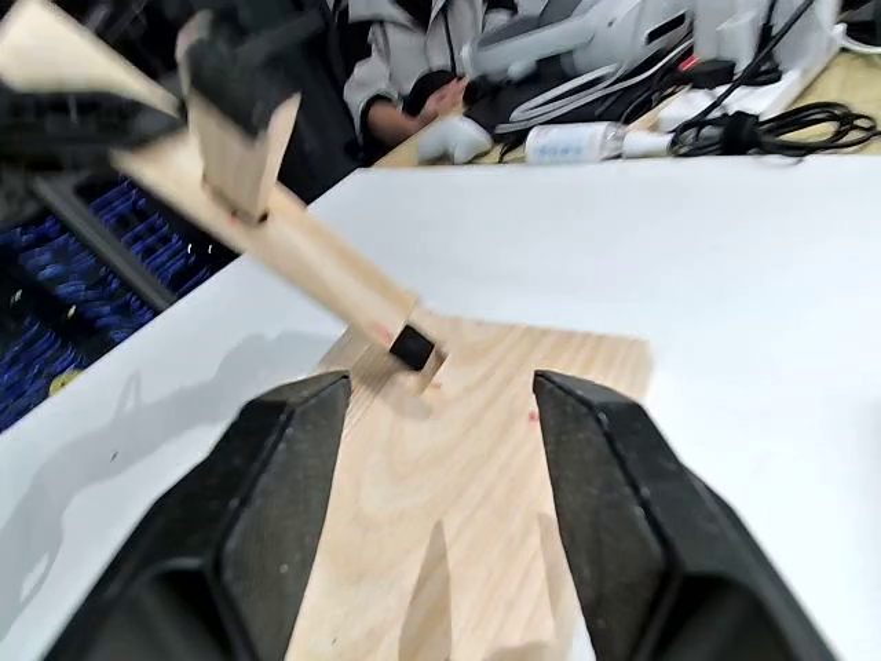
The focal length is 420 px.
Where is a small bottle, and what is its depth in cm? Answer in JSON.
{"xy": [598, 141], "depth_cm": 40.4}
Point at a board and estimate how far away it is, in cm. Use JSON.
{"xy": [442, 561], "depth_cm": 17.4}
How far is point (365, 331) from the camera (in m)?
0.22
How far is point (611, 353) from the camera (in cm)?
21.7
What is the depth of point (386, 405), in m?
0.25
